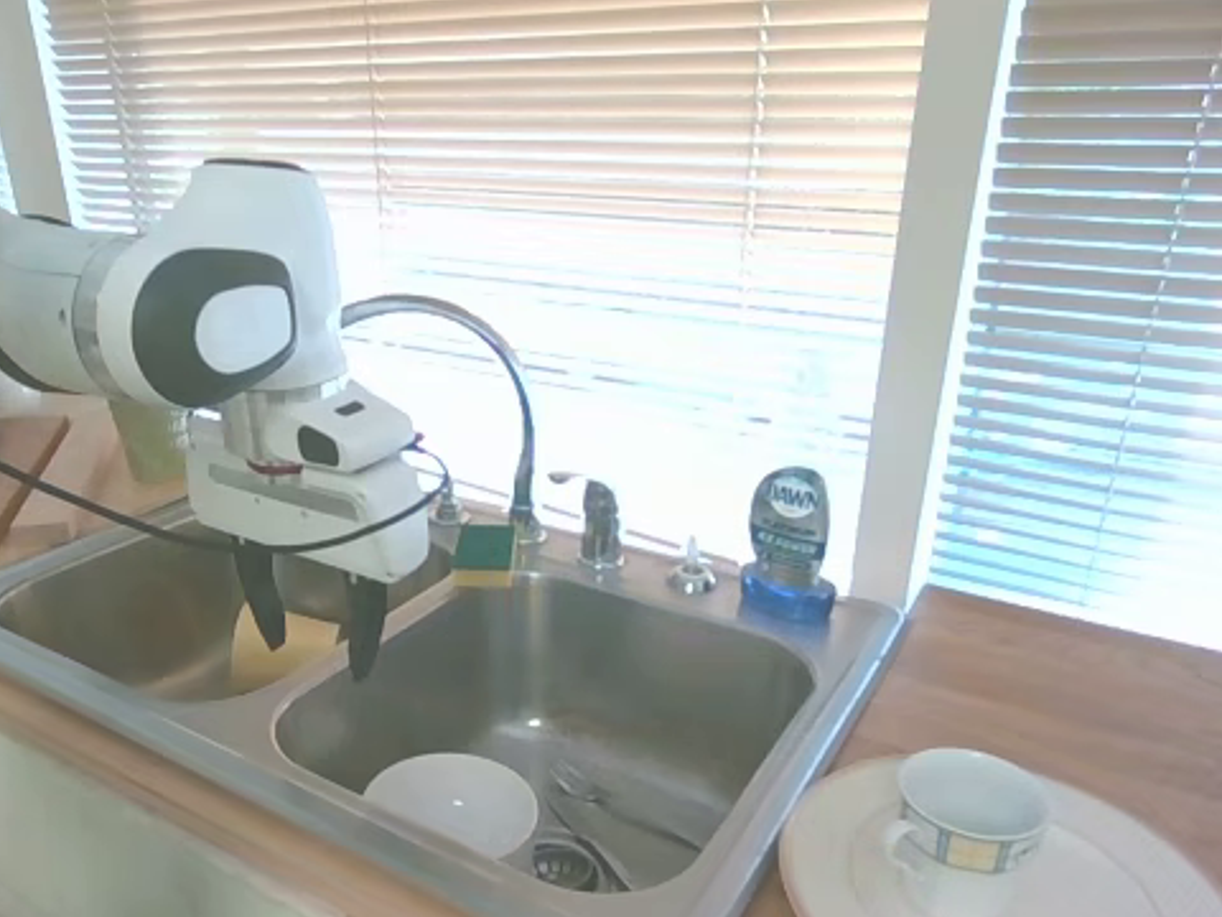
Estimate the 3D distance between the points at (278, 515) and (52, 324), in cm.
19.6
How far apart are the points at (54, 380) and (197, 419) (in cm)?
15.2
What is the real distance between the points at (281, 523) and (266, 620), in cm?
10.1
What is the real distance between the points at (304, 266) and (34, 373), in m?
0.17
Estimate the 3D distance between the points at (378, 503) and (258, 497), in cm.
11.7
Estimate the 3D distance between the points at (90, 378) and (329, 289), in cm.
15.1
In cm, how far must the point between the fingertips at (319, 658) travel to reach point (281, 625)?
4.3
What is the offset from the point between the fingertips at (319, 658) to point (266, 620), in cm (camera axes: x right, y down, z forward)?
-4.1, -2.8, 0.3
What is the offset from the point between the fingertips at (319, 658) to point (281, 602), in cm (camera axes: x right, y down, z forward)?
-3.1, -4.2, 0.9
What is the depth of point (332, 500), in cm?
65.1
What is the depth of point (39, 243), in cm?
56.3
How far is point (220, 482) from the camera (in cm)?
71.1
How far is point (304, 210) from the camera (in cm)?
58.5
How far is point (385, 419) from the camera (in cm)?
63.7
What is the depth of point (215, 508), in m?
0.73
